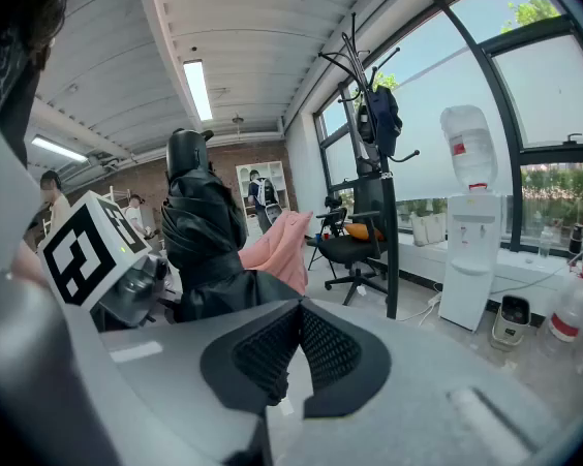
distance camera the surface at <314, 193>
Options: 2833mm | 1546mm
2833mm
Measure the surface at <403, 261> to the surface at <409, 289>, straight line.
Options: 276mm | 142mm
276mm
Tell me how far into the scene the surface at <409, 289> sits, measured from the camera.
Options: 1137mm | 1843mm
1137mm
Compared with the surface at <407, 314>, is the surface at <341, 163> farther from the camera?
Options: No | Yes
Yes
nearer the camera? the surface at <380, 147> or the surface at <224, 224>
Options: the surface at <380, 147> | the surface at <224, 224>
the surface at <224, 224>
